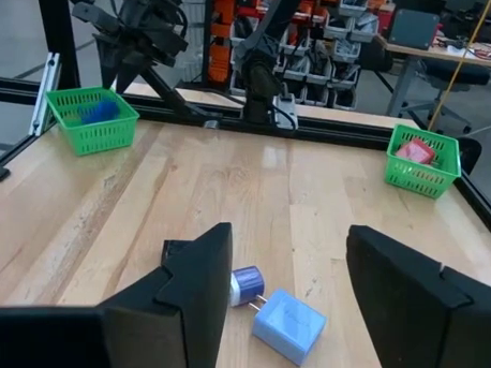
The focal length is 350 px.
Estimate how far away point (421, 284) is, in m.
0.065
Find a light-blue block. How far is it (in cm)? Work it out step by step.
Pixel: (289, 324)
Opposite edges: (261, 308), (315, 343)
Size in pixels = √((315 - 261)² + (343 - 308)²) = 64 px
Real size ≈ 5.5 cm
Depth = focal length × real size / size in pixels = 350 × 5.5 / 64 = 30.1 cm
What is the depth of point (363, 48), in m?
2.118
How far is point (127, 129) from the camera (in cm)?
55.9
